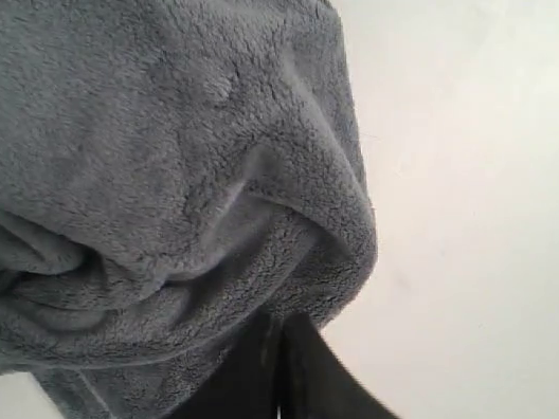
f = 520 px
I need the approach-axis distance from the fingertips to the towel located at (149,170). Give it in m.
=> Approximately 0.077m.
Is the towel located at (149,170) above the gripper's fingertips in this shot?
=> Yes.
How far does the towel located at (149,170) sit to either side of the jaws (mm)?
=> 44mm to the left.
